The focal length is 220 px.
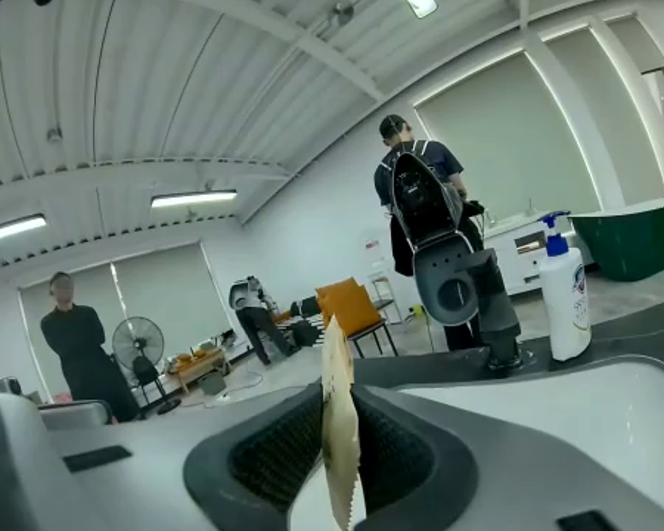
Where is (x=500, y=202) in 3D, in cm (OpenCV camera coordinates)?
(188.9, -72.1, 210.0)

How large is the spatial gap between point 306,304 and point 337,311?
213.1 centimetres

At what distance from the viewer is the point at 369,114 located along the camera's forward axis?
2.72 metres

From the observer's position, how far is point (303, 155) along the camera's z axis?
328.1cm

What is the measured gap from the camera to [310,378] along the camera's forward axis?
2.26 meters

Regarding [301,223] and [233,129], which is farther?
[301,223]

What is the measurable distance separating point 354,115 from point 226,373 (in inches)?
172.89

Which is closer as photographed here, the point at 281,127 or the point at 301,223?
the point at 281,127

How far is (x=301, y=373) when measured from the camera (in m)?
2.45

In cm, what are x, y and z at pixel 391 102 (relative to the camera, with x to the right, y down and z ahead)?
(77.8, -215.6, 252.0)

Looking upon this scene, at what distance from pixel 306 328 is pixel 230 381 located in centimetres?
140.1

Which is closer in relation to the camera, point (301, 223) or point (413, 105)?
point (413, 105)

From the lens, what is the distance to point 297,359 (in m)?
2.98

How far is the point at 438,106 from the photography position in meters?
2.24

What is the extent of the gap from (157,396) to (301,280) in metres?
3.16

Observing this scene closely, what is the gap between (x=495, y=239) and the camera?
1.78 metres

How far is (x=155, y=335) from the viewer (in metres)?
2.65
